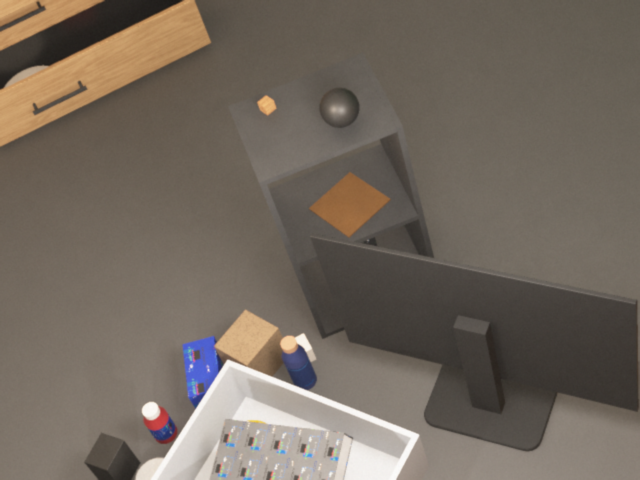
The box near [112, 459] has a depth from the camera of 2.16 m.
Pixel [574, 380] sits 1.99 m from the camera.
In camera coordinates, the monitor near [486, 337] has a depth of 1.94 m.
